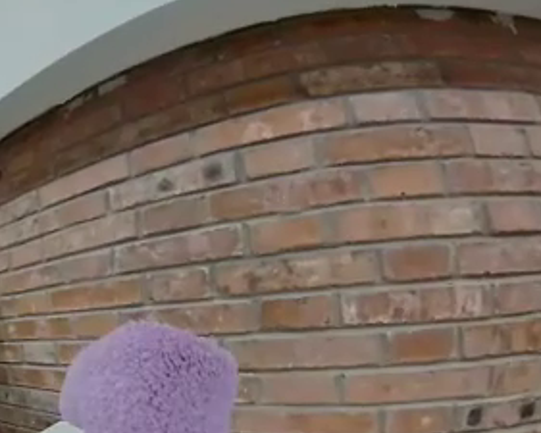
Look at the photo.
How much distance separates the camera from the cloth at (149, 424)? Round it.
5 cm.
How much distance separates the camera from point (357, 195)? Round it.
47 cm.
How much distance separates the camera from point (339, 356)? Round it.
42 cm.
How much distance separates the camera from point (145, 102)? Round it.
53 cm.
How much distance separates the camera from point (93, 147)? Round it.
53 cm.
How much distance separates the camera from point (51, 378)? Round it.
43 cm.
